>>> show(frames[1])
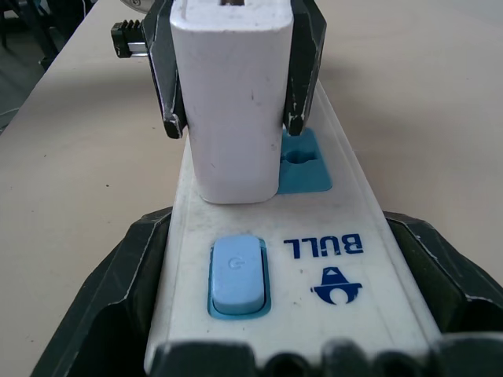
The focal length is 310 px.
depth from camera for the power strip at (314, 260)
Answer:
73 mm
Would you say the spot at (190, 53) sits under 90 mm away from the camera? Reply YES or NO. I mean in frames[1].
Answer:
YES
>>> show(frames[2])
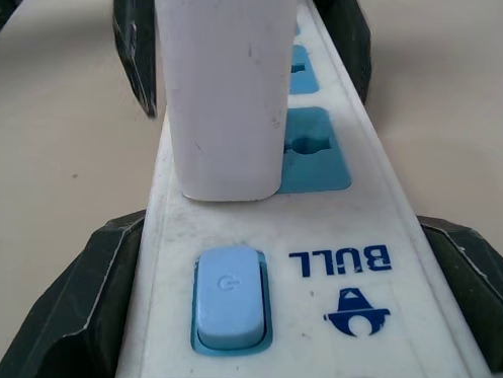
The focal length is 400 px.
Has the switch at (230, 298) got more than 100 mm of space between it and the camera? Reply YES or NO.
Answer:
NO
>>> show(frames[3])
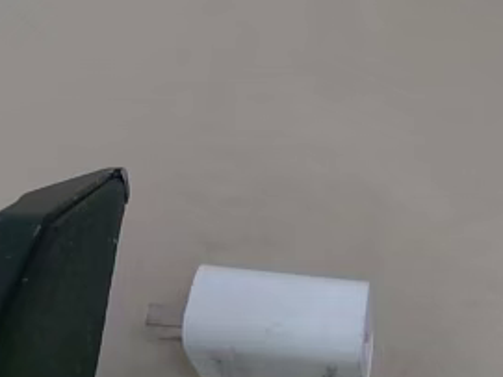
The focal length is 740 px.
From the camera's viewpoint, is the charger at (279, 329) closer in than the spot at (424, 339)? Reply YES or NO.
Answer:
YES
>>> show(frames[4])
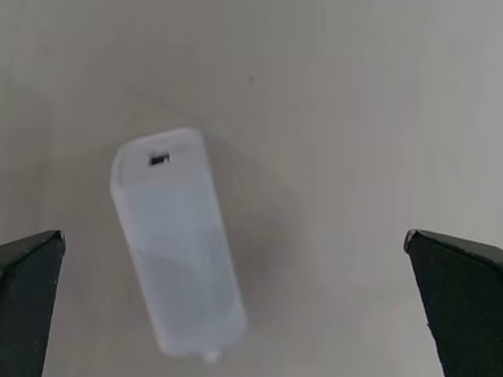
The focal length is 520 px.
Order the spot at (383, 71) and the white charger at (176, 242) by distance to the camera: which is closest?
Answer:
the white charger at (176, 242)
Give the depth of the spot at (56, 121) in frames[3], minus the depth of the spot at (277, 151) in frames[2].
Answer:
187 mm
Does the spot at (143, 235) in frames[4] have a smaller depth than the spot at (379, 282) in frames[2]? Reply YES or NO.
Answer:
NO
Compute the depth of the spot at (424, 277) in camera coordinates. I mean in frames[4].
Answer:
102 mm
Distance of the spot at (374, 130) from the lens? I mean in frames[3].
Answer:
244 mm
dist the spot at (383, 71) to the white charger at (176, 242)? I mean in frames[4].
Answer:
69 mm
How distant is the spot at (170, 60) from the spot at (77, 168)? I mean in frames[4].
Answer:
37 mm
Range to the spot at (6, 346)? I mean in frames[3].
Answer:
66 mm
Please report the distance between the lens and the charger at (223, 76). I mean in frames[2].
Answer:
68 mm
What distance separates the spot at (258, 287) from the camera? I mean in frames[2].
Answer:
69 mm
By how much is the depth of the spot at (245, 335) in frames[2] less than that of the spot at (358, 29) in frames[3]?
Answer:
207 mm
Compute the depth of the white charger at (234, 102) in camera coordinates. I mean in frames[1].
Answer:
67 mm
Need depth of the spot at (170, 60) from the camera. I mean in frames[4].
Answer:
127 mm
